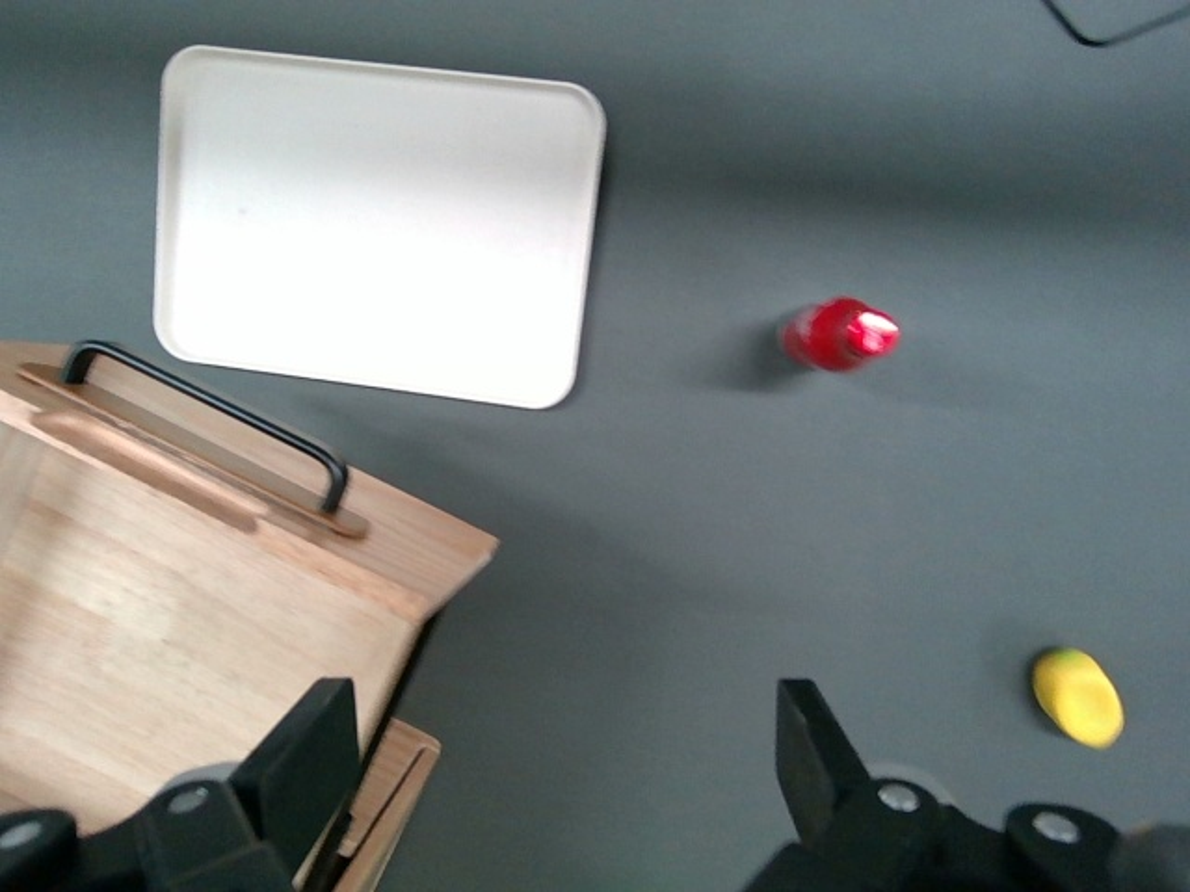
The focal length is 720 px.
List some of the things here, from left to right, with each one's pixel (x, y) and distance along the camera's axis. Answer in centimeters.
wooden box: [175, 573]; 45.7 cm
white rectangular tray: [393, 227]; 62.3 cm
red soda can: [843, 333]; 43.8 cm
yellow lemon: [1081, 699]; 59.1 cm

